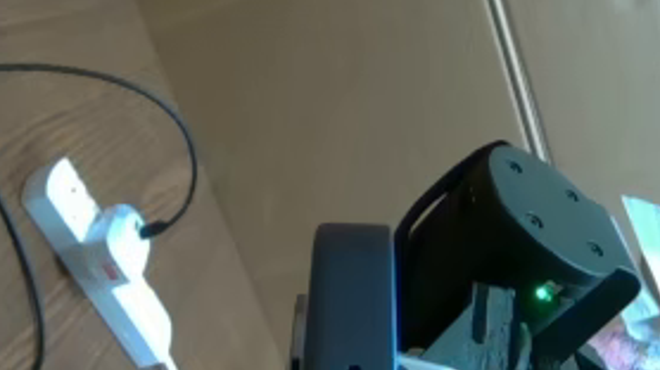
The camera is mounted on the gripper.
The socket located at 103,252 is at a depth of 60.5 centimetres.
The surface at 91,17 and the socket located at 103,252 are 33.3 centimetres apart.
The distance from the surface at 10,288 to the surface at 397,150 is 59.6 centimetres.
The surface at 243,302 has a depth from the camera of 103.0 centimetres.
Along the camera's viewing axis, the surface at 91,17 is 82.7 centimetres out.
